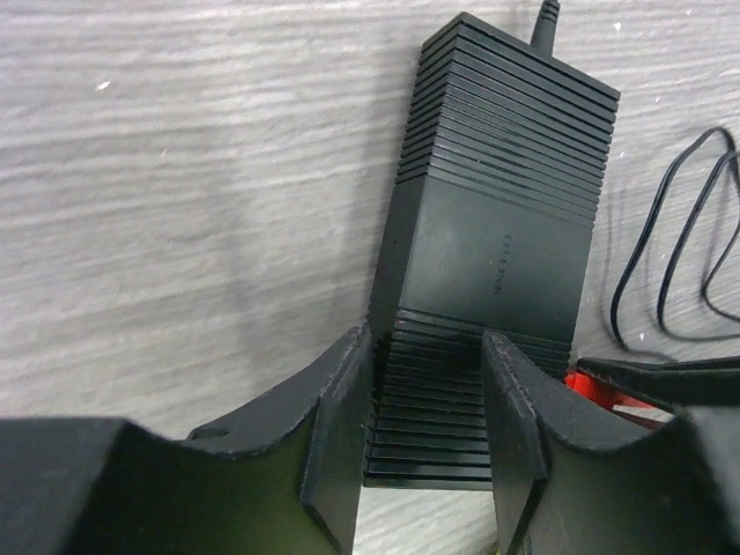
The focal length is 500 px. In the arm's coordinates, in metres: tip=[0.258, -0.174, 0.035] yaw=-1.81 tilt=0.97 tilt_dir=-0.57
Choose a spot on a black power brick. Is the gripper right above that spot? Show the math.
Black power brick: pixel (512, 115)
Going straight down, the gripper lands at: (427, 340)
Gap right in the picture ≈ 0.025 m
Gap up in the picture ≈ 0.069 m
Picture right, in the arm's axes = (cos(yaw), sin(yaw)) = (cos(-1.81), sin(-1.81)) = (-0.237, -0.972)
Picture up, in the arm's axes = (-sin(yaw), cos(yaw)) = (0.972, -0.237)
Move = gap right × picture right + gap up × picture up = 0.025 × (-0.237, -0.972) + 0.069 × (0.972, -0.237) = (0.061, -0.041) m
Target = tip + move = (0.258, -0.174) + (0.061, -0.041) = (0.319, -0.215) m
Distance to move = √(0.061² + (-0.041)²) = 0.073 m
Lined up (within 0.02 m)? 0.073 ≥ 0.02, so no
